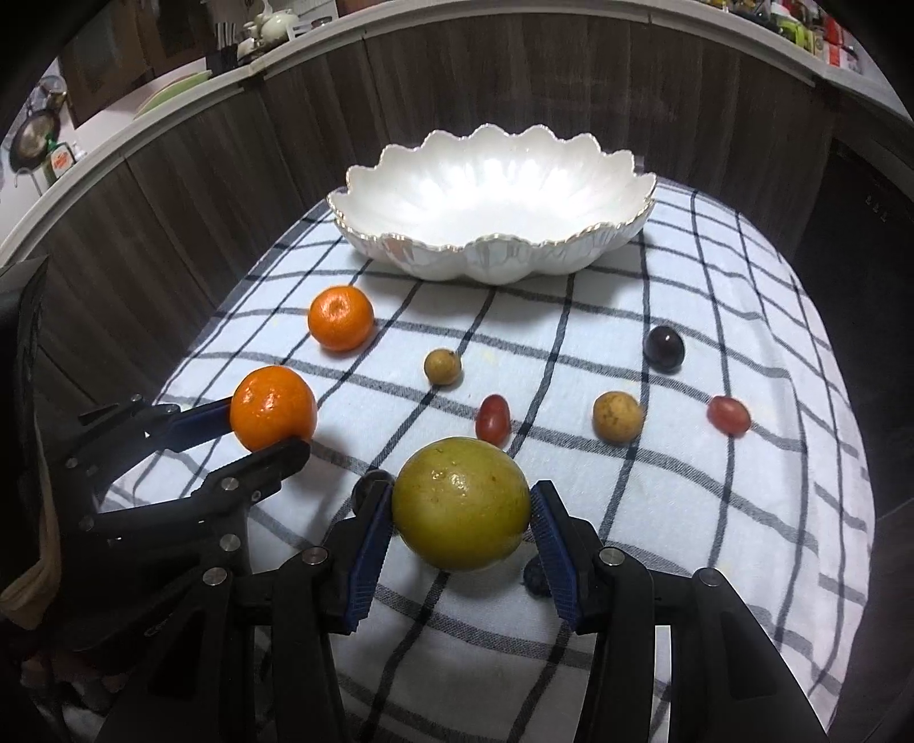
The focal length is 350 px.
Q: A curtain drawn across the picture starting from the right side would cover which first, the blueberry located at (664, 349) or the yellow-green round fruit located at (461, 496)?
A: The blueberry.
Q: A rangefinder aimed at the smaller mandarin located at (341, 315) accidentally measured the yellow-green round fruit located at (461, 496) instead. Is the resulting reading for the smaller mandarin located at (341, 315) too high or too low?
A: Too low.
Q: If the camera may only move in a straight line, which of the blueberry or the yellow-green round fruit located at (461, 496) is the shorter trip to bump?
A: The yellow-green round fruit.
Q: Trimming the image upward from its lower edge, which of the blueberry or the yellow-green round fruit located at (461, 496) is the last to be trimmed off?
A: The blueberry.
